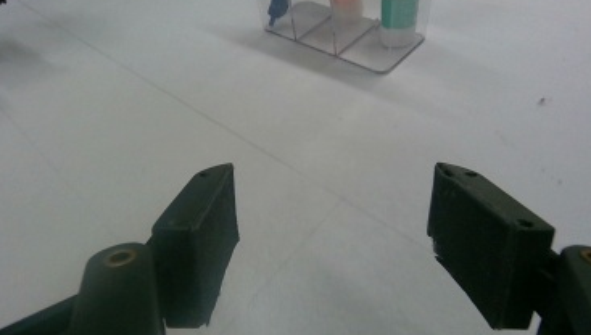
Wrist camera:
> Tell me how far into the scene the spot at (169, 198) sits, measured from the camera. Report lengths in cm. Round it. Format: JSON
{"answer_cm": 20}
> Tell me how far into the scene the spot at (121, 21) sits, measured from the camera. Report lengths in cm. Round it. Format: JSON
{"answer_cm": 36}
> Tell me how far into the scene the spot at (26, 82) sits, measured from the camera. Report lengths in cm. Round it. Format: JSON
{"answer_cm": 31}
> Tell me how far into the scene the spot at (475, 147) sits, measured from the camera. Report lengths in cm. Round it. Format: JSON
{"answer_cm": 19}
> Tell me how far into the scene the spot at (433, 314) sits, measured from the camera. Report lengths in cm. Round it. Format: JSON
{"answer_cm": 14}
> Tell me how far into the scene the spot at (5, 148) sits, measured from the camera. Report lengths in cm. Round it. Format: JSON
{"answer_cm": 26}
> So how far is the spot at (121, 21) from the spot at (5, 148) (cm)? Round it. Format: JSON
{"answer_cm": 18}
> depth from camera for the spot at (166, 253)
Report lengths in cm. Round it. Format: JSON
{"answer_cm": 7}
